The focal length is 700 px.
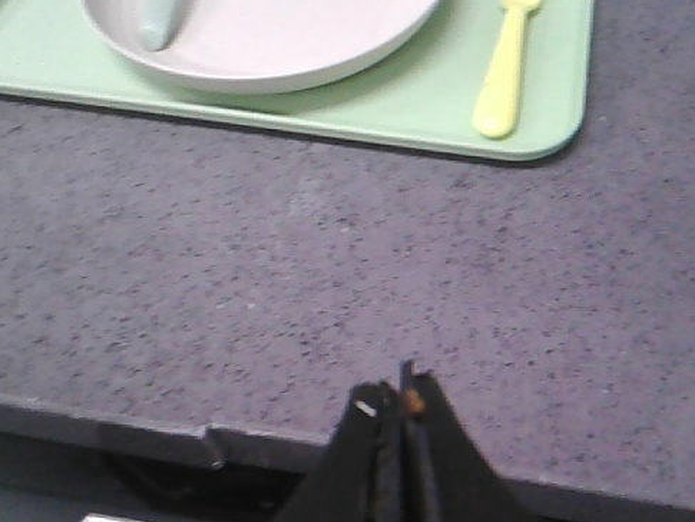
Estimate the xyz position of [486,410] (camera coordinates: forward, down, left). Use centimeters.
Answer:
(28.9, 6.1, -5.7)

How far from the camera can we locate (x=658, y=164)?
14.10 inches

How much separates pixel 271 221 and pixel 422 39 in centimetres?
15.8

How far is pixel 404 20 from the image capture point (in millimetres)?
434

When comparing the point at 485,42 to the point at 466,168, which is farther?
the point at 485,42

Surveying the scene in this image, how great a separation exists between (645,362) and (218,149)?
9.41 inches

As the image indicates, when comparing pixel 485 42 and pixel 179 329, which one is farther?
pixel 485 42

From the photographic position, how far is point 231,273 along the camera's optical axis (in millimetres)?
338

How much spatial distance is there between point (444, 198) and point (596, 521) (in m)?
0.16

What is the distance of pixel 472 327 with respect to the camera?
1.022 feet

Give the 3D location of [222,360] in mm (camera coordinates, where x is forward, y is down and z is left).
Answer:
(311, 43, 54)

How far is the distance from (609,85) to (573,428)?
210mm

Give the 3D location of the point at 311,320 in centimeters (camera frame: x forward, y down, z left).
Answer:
(32.0, 2.7, 1.6)

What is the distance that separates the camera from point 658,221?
337mm

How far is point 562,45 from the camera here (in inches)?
16.28

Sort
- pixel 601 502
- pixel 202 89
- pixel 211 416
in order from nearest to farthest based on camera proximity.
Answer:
1. pixel 601 502
2. pixel 211 416
3. pixel 202 89

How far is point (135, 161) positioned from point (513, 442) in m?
0.24

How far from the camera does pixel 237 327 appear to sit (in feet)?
1.05

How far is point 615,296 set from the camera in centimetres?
31.5

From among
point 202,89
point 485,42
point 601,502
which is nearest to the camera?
point 601,502

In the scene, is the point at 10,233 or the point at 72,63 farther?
the point at 72,63

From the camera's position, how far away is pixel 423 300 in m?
0.32

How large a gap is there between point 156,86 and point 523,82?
0.21m
